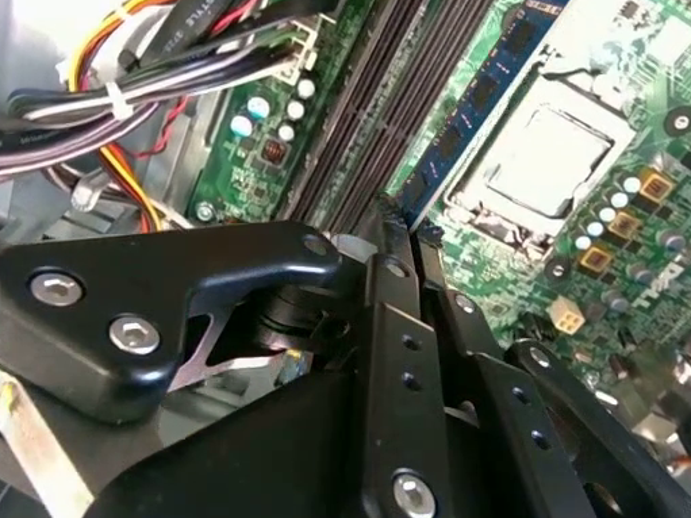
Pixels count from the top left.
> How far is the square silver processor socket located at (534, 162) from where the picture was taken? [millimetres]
204 mm from the camera.
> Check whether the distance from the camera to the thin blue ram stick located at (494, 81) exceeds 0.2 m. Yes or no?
No.
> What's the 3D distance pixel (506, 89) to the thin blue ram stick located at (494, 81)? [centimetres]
approx 0.8 cm
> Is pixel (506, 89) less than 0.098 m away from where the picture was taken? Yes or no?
No.
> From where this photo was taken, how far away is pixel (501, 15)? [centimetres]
Its depth is about 18.2 cm.
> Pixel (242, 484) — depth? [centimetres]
The depth is 6.2 cm.
